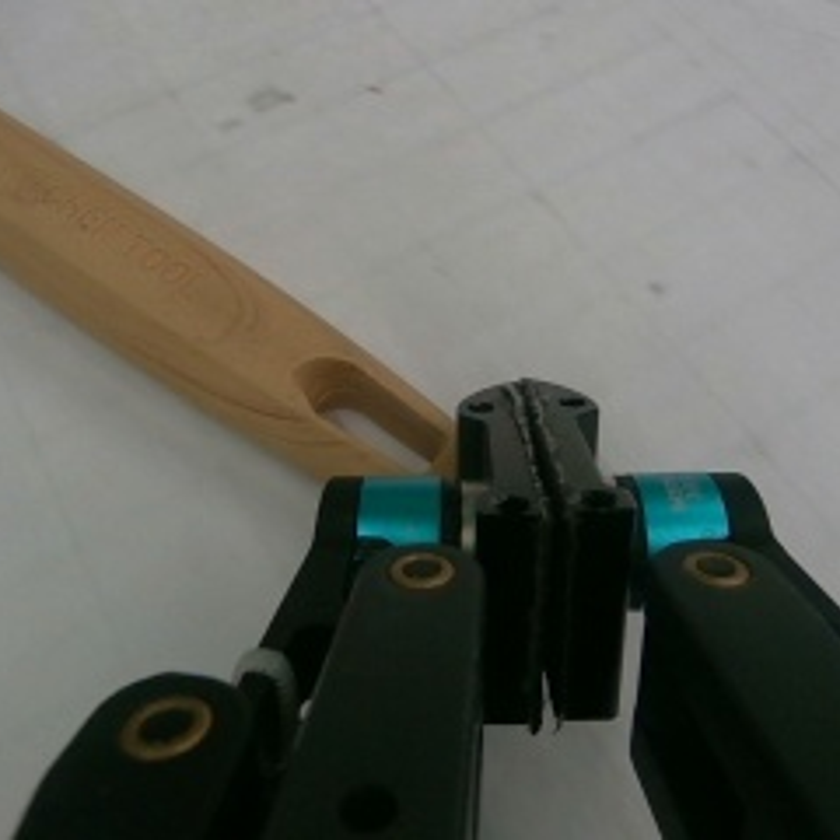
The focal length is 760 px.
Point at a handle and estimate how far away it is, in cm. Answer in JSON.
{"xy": [134, 274], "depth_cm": 10.8}
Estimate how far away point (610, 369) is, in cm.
12.1
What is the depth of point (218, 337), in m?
0.105
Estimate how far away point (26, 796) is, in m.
0.094
